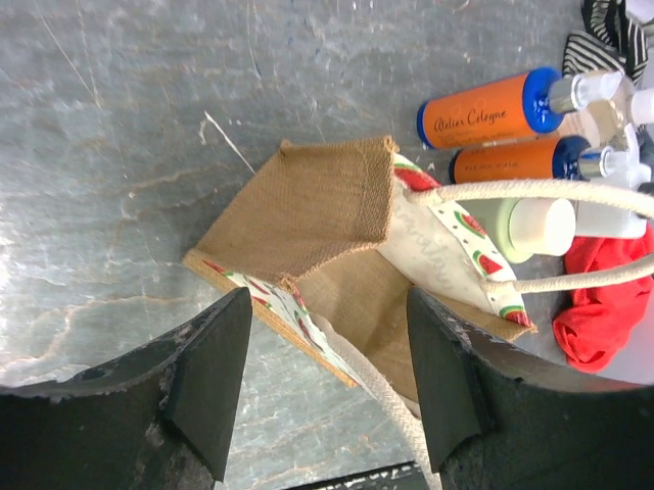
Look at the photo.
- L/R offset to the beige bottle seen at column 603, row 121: right: 26.3 cm
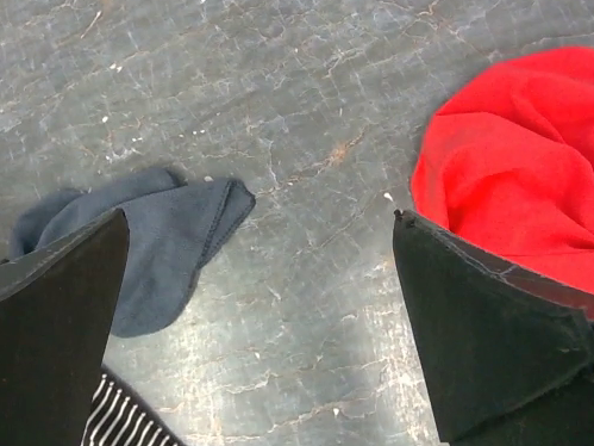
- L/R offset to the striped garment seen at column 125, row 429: left: 11.8 cm
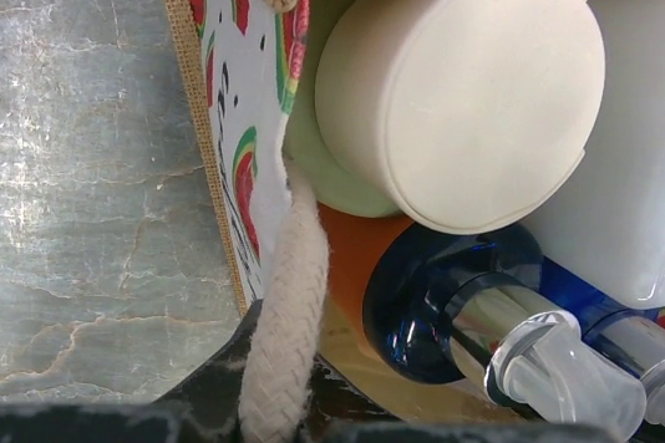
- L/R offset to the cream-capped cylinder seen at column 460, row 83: right: 3.4 cm
